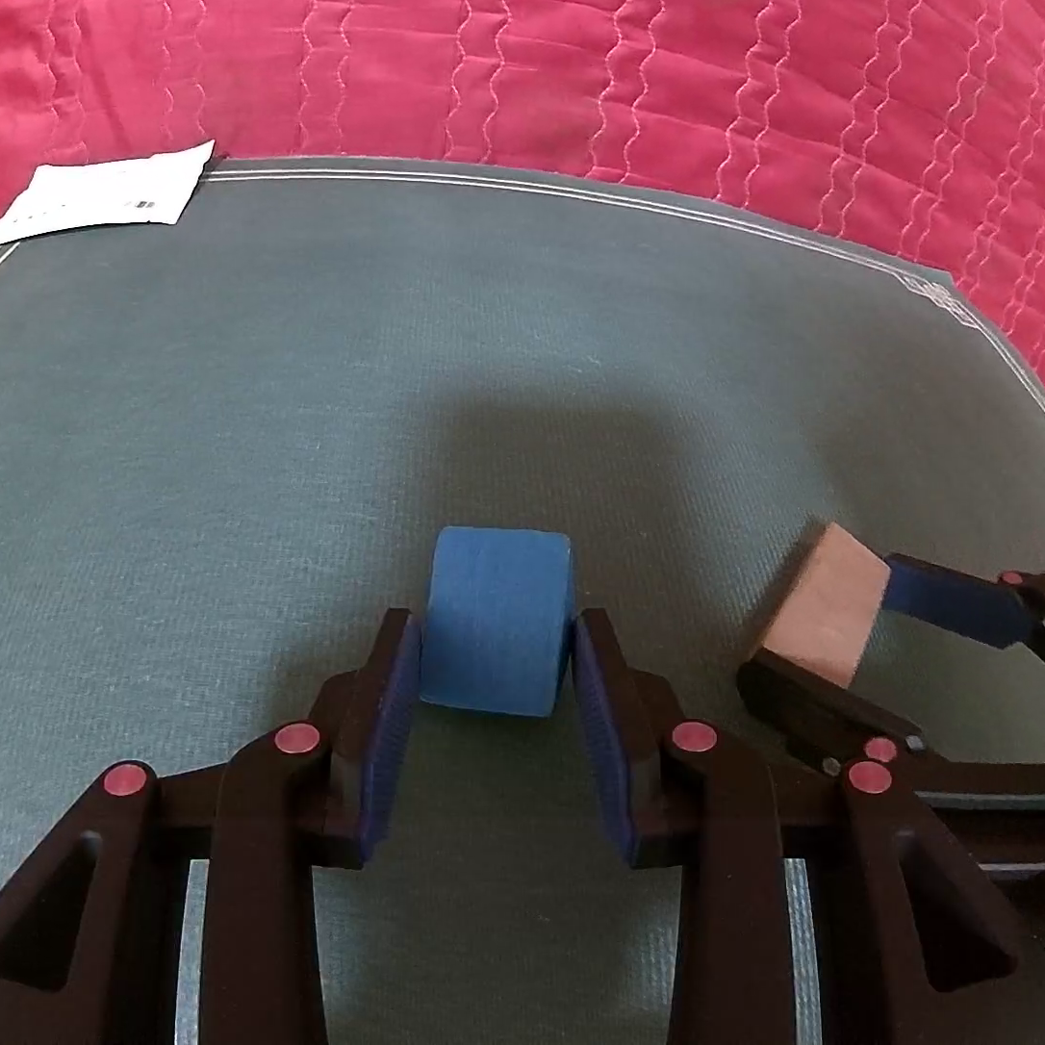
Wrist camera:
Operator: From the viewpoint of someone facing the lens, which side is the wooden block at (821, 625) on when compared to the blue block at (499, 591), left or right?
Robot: left
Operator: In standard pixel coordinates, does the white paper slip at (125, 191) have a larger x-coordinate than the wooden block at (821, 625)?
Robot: no
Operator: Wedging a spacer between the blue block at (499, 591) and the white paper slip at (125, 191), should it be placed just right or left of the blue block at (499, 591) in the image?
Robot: left
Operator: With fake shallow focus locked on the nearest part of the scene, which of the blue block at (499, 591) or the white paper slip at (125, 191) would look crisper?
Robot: the blue block
